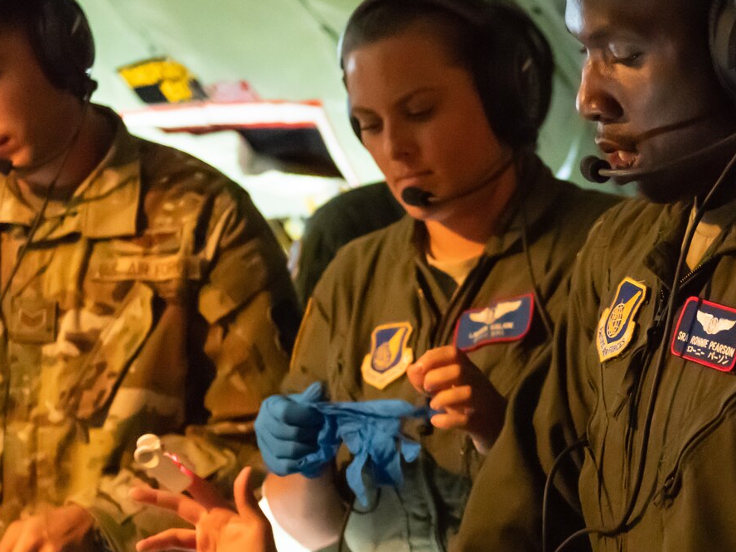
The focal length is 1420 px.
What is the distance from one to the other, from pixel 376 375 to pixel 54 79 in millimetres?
660

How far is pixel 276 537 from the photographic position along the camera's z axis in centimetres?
215

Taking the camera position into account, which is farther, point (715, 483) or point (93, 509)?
point (93, 509)

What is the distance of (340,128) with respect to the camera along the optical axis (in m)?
3.84

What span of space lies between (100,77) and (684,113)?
10.8 feet

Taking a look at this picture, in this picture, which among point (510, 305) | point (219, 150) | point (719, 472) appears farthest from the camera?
point (219, 150)

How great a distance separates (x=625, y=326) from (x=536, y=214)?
682 mm

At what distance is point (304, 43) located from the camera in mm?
3736

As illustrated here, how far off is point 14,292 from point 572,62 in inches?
59.7

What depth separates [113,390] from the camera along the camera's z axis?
2123 mm

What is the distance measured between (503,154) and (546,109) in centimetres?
13

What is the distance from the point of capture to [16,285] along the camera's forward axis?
7.28ft

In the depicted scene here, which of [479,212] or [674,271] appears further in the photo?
[479,212]

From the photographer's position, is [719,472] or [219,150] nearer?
[719,472]

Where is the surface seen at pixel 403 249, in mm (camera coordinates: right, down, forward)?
(54, -39, 2159)

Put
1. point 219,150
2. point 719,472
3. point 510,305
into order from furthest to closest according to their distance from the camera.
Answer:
point 219,150
point 510,305
point 719,472

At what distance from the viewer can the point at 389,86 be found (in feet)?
6.56

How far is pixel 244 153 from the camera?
4106 mm

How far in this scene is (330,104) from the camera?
3.82 m

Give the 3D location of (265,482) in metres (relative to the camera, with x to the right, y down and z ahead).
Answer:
(-0.14, 0.29, 1.99)

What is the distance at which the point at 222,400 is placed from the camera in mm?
2114

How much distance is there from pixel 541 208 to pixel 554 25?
4.02ft

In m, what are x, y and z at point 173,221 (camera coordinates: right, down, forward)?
(-0.29, -0.08, 2.18)
